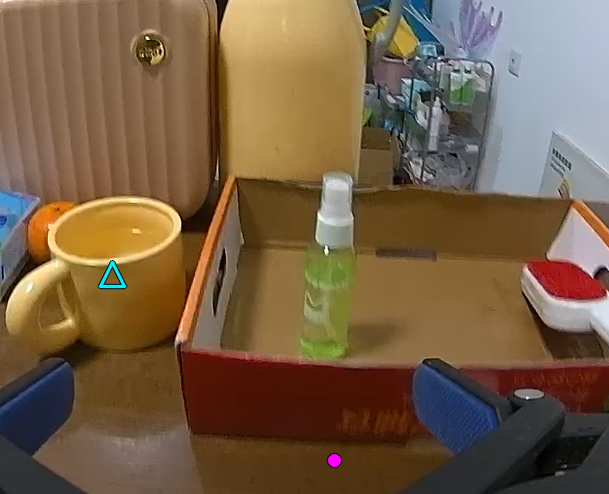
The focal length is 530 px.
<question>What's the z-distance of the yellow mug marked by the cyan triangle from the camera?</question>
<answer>12.6 inches.</answer>
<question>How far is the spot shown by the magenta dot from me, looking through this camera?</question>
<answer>11.4 inches.</answer>
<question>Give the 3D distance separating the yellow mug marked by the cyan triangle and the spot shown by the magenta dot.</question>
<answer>6.9 inches.</answer>
